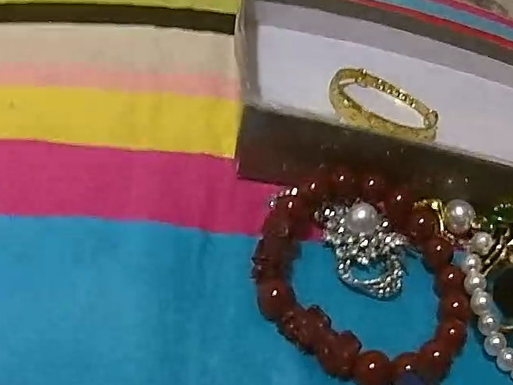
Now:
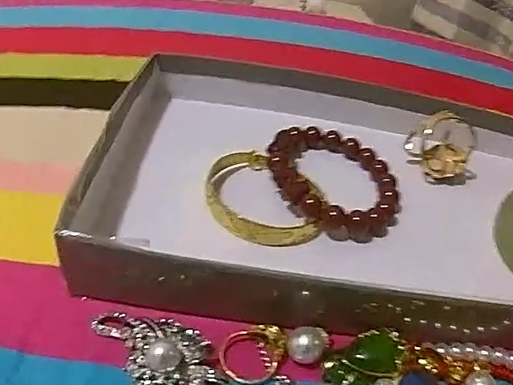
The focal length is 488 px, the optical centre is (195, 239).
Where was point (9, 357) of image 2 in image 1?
[192, 236]
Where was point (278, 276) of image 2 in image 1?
[445, 150]
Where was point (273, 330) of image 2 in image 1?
[437, 203]
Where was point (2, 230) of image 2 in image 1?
[136, 124]
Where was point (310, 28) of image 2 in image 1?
out of view
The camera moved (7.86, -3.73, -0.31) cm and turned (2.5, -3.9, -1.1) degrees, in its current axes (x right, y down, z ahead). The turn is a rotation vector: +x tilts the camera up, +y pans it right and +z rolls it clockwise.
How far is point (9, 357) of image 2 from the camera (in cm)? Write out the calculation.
Same point in image 1: (192, 236)
Lens distortion: too large to triangulate
Depth by eye ≈ 16.6 cm
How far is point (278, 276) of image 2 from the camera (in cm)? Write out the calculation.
Same point in image 1: (445, 150)
Lens distortion: too large to triangulate
Depth by eye ≈ 16.3 cm
